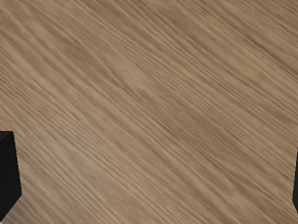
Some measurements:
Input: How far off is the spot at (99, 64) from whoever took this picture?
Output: Estimated at 17 inches.
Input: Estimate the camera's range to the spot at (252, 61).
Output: I'd say 16 inches.
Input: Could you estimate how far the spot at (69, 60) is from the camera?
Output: It's 17 inches away.
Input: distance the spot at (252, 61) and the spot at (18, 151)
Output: I'd say 11 inches.
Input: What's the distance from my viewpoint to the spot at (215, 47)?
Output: I'd say 16 inches.
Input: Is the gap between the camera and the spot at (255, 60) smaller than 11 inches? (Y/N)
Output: N
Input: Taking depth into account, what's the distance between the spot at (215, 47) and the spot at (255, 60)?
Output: I get 2 inches.
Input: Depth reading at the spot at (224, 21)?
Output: 17 inches, roughly.
